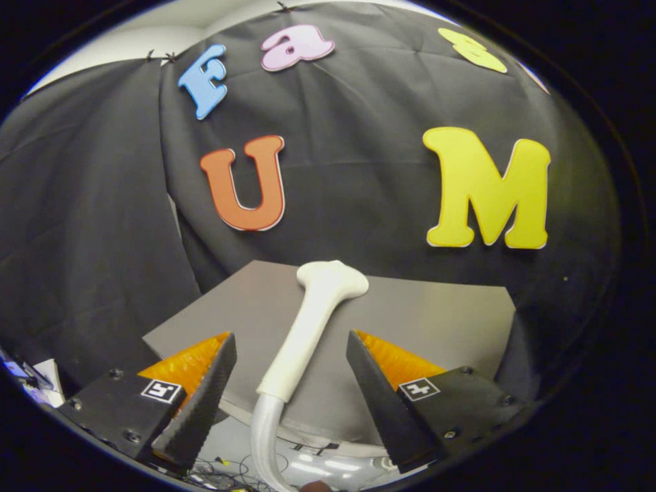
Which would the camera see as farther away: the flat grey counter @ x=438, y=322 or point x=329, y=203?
Point x=329, y=203
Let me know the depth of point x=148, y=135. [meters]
Approximately 0.440 m
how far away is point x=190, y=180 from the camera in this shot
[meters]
Approximately 0.548 m
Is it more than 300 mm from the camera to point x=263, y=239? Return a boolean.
True
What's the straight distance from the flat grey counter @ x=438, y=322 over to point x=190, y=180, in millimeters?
Approximately 717 mm
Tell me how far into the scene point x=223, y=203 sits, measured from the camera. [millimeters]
Approximately 578 mm
